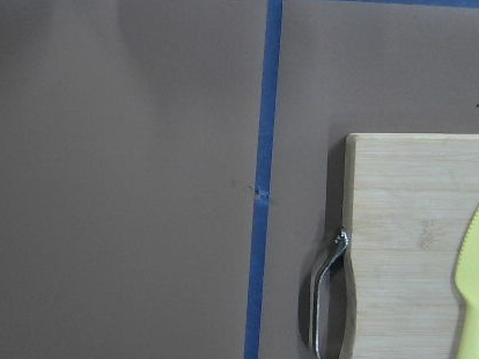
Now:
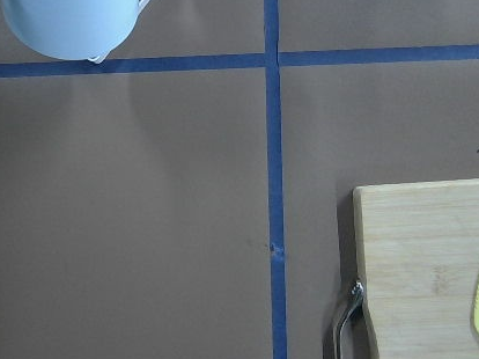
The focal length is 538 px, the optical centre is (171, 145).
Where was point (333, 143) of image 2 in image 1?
[331, 85]
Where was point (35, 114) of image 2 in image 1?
[10, 26]
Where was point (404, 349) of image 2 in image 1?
[382, 301]
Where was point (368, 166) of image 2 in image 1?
[365, 112]
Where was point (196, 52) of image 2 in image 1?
out of view
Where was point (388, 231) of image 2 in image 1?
[379, 180]
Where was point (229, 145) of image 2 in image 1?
[222, 78]
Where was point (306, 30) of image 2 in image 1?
out of view
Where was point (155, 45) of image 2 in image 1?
out of view
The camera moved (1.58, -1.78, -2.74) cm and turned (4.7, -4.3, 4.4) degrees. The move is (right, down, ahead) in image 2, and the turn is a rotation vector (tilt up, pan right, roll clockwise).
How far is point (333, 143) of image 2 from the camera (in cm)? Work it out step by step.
In image 1: (331, 85)
Lens distortion: small
Without the rotation = (331, 85) rotated by (-4.7, 4.3, -4.4) degrees = (371, 115)
Disparity in x = 371 − 333 = 38 px
Pixels from centre = 371 − 171 = 200 px
Depth = (focal length × move right − pixels from centre × move ahead) / disparity = (538 × 1.58 − 200 × (-2.74)) / 38 = (850.04 − (-548)) / 38 = 1398.04 / 38 = 36.8 cm
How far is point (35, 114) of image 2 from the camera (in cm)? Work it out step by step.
In image 1: (10, 26)
Lens distortion: small
Without the rotation = (10, 26) rotated by (-4.7, 4.3, -4.4) degrees = (48, 84)
Disparity in y = 84 − 114 = -30 px
Pixels from centre = 84 − 145 = -61 px
Depth = (focal length × move down − pixels from centre × move ahead) / disparity = (538 × (-1.78) − (-61) × (-2.74)) / (-30) = (-957.64 − 167.14) / (-30) = -1124.78 / (-30) = 37.5 cm
